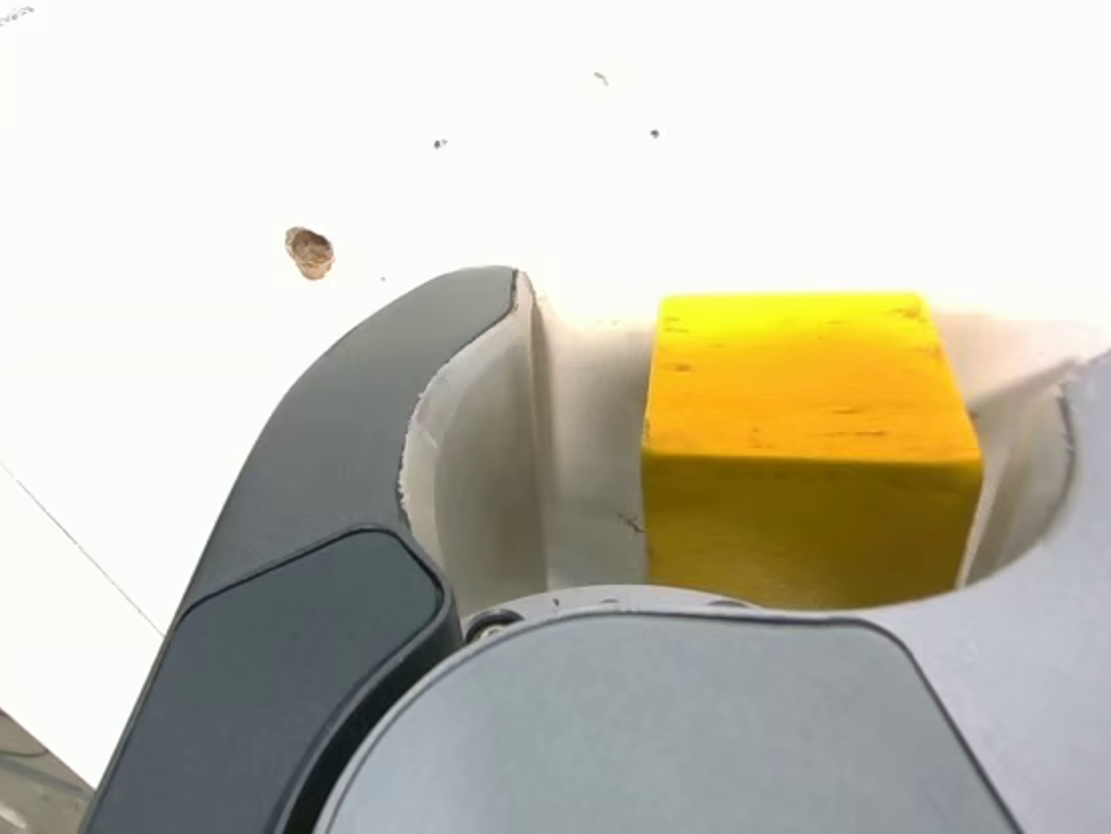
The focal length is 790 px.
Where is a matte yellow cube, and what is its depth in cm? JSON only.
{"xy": [812, 467], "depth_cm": 9.6}
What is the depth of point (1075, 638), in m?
0.06
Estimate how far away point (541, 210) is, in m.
0.13
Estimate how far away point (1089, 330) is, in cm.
12.0
